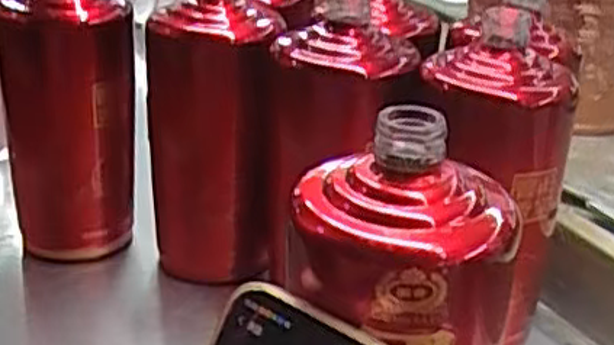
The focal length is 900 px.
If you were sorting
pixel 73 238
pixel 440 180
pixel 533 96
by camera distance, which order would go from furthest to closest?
pixel 73 238 → pixel 533 96 → pixel 440 180

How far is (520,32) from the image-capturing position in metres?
0.456

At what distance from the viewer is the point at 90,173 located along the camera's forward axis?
0.561 m

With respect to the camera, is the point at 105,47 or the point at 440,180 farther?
the point at 105,47

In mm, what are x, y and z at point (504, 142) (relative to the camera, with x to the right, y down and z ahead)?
(101, -15, 460)

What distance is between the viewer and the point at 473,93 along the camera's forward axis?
0.444 m

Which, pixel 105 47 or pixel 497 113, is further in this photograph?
pixel 105 47

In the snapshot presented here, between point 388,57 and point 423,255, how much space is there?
20.9 centimetres

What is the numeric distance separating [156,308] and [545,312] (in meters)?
0.248

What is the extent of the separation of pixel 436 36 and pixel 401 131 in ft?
0.872

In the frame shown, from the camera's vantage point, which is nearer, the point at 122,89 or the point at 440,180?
the point at 440,180

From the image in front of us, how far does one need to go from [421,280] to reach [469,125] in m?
0.172

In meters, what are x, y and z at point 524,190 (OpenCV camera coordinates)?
(0.112, 0.009, 0.459)

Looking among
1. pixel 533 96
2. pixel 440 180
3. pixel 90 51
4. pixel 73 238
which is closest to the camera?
pixel 440 180

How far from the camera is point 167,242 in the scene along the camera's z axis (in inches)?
23.10

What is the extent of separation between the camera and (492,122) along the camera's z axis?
45.2cm

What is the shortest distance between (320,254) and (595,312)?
326 millimetres

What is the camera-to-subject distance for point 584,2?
0.652m

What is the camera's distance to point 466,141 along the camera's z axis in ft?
1.507

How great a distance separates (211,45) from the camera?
531 mm

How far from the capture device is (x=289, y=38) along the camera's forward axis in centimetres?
51.4

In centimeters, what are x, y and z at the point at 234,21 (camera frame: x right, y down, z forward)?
(-4.2, -8.9, 52.5)
